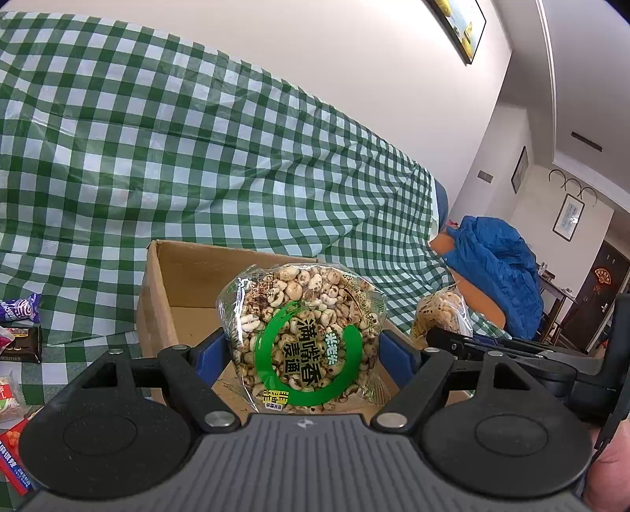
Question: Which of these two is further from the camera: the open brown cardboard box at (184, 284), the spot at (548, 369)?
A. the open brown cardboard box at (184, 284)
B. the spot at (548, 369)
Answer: A

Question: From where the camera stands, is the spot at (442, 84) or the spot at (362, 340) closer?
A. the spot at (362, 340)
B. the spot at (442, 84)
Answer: A

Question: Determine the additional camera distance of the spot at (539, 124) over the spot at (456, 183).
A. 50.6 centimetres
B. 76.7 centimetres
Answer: A

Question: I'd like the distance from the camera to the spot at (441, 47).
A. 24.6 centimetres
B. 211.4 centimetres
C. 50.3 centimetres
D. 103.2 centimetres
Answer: D

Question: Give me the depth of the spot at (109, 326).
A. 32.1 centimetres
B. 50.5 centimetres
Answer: A

